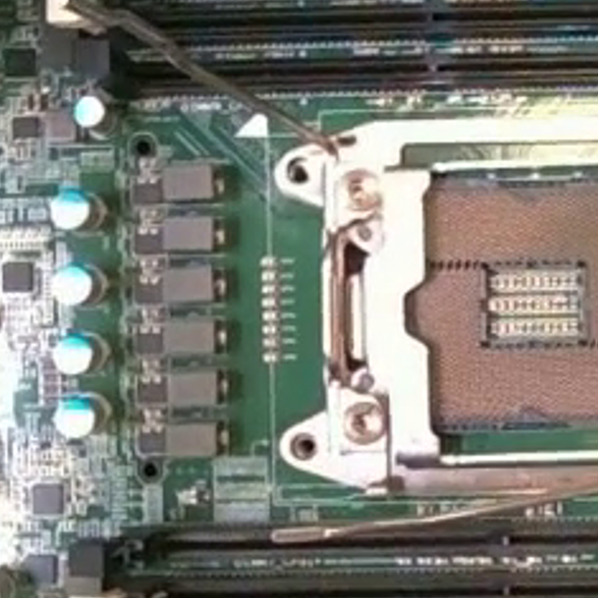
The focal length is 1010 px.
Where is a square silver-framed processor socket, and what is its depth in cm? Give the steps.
Location: (533, 316)
Edge pixels: (532, 118), (539, 490)
Span in the image = sqrt((539 - 532)^2 + (490 - 118)^2) = 372 px
Actual span: about 7.6 cm
Depth = focal length * actual span / span in the image = 1010 * 7.6 / 372 = 20.6 cm
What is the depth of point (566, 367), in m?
0.20
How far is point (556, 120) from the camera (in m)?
0.20
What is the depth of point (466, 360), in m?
0.20
